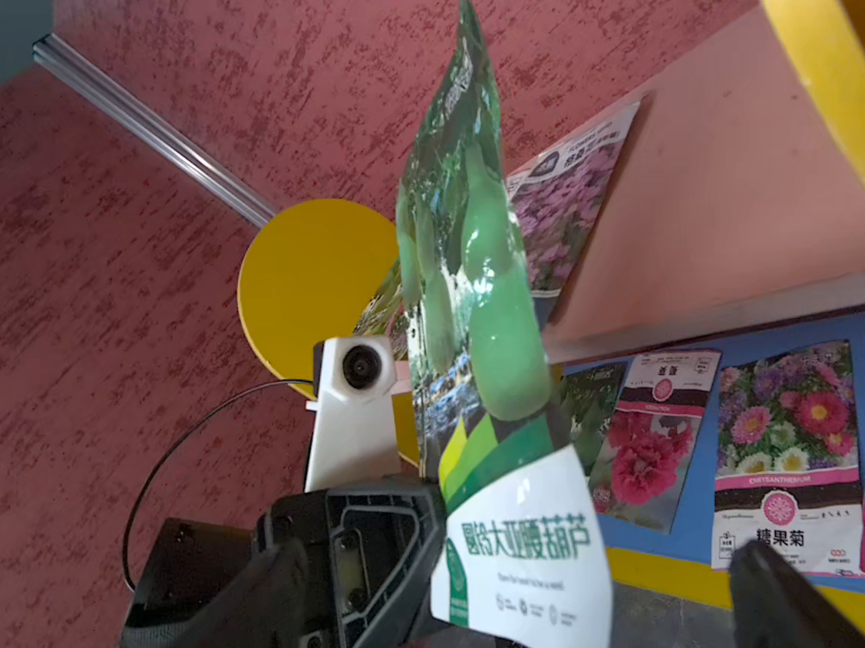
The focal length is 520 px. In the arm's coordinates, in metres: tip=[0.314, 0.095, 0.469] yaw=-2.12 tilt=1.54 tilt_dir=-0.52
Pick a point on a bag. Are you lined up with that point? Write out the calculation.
Bag: at (474, 308)
Spot straight below the gripper: below the picture
Error right in the picture ~ -0.003 m
Error up in the picture ~ 0.076 m
Picture right, in the arm's axes = (cos(yaw), sin(yaw)) = (cos(-2.12), sin(-2.12)) = (-0.522, -0.853)
Picture up, in the arm's axes = (-sin(yaw), cos(yaw)) = (0.853, -0.522)
Move = error right * picture right + error up * picture up = -0.003 * (-0.522, -0.853) + 0.076 * (0.853, -0.522) = (0.066, -0.037) m
New position = tip + move = (0.314, 0.095) + (0.066, -0.037) = (0.380, 0.058) m
Distance to move = sqrt(0.066**2 + (-0.037)**2) = 0.076 m
Lined up (within 0.02 m)? 0.076 >= 0.02, so no
